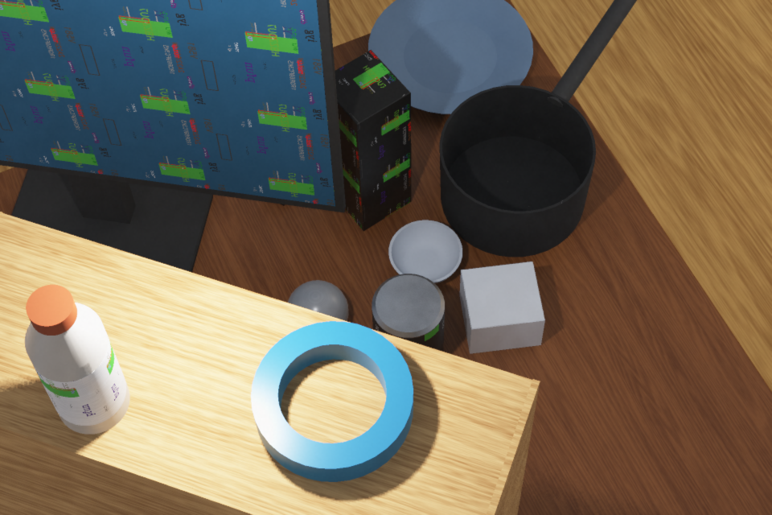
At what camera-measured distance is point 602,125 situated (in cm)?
256.6

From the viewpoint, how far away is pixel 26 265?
1.088 meters

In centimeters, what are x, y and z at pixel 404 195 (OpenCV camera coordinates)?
(2.0, -7.0, 161.8)

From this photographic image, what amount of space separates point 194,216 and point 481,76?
1.266 ft

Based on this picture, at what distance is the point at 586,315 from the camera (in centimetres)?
156.3

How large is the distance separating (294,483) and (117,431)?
0.436 feet

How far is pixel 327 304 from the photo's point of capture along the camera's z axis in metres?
1.504

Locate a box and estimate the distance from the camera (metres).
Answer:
[501, 307], 1.504 metres

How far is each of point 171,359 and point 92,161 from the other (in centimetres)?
51.1

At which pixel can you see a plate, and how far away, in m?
(452, 48), 1.748 m

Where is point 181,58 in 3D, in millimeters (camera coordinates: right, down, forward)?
(-188, -183, 1319)

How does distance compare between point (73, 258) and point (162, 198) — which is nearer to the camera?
point (73, 258)

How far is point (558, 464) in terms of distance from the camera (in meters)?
1.475

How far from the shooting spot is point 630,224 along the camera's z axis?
63.82 inches

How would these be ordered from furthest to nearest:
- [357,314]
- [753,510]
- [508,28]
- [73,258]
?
1. [508,28]
2. [357,314]
3. [753,510]
4. [73,258]

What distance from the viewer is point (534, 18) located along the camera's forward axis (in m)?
2.694

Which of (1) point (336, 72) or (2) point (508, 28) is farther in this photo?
(2) point (508, 28)

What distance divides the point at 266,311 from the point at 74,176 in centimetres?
56.4

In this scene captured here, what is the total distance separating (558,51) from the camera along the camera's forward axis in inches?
104.44
